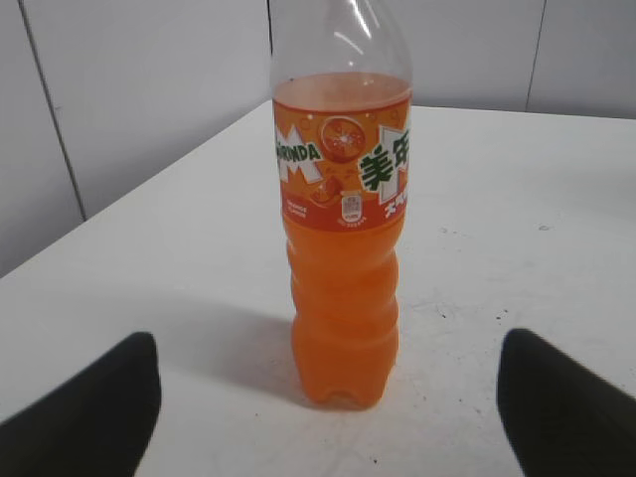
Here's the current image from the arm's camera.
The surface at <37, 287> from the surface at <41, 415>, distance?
It's about 0.323 m.
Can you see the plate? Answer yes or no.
no
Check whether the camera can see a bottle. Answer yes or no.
yes
